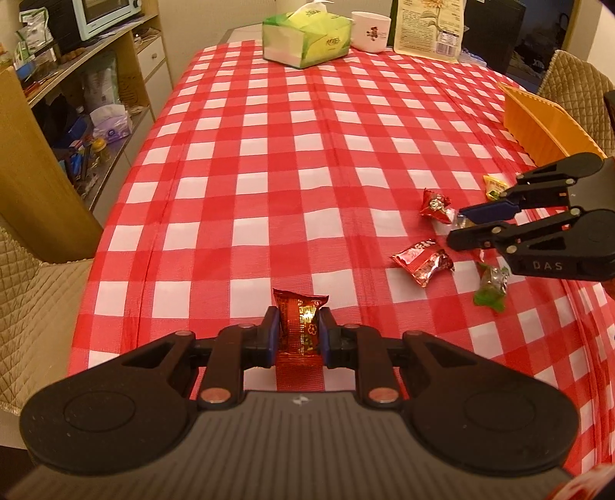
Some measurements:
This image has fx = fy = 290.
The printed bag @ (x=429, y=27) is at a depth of 47.7 cm.
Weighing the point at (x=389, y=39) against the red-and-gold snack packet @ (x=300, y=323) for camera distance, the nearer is the red-and-gold snack packet @ (x=300, y=323).
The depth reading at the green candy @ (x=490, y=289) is 18.4 cm.
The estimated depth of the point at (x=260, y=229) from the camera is 22.3 cm.
